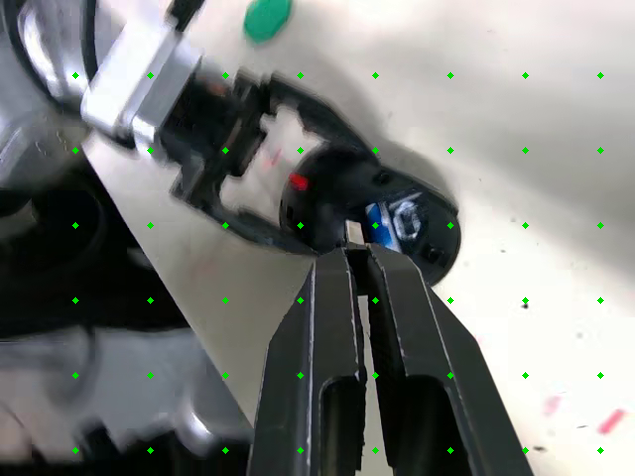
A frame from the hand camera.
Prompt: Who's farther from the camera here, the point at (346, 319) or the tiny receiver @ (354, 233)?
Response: The tiny receiver @ (354, 233)

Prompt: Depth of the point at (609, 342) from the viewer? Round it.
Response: 15 centimetres

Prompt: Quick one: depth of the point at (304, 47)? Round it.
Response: 29 centimetres

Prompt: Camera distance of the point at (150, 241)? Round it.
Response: 33 centimetres

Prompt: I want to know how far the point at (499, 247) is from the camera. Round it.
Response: 18 centimetres

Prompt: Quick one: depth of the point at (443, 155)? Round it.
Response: 21 centimetres

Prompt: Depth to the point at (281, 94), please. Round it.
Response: 20 centimetres

